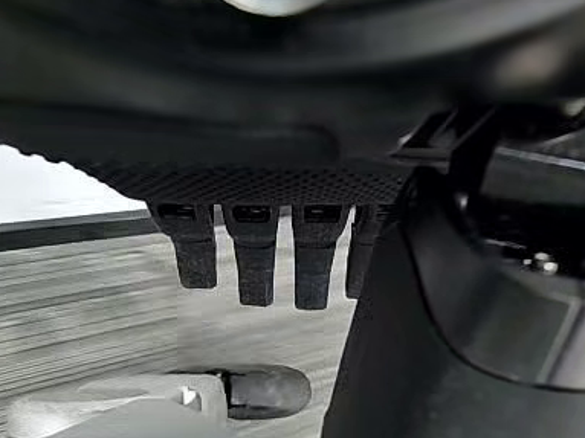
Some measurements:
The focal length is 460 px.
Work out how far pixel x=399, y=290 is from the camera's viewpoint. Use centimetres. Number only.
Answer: 5.9
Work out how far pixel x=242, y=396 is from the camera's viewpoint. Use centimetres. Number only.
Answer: 52.4
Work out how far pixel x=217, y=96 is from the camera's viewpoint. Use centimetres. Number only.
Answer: 5.6
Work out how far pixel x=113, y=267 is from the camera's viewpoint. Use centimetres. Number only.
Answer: 57.4
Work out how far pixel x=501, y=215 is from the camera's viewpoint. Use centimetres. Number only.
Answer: 6.1
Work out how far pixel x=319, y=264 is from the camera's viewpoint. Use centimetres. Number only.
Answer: 16.3
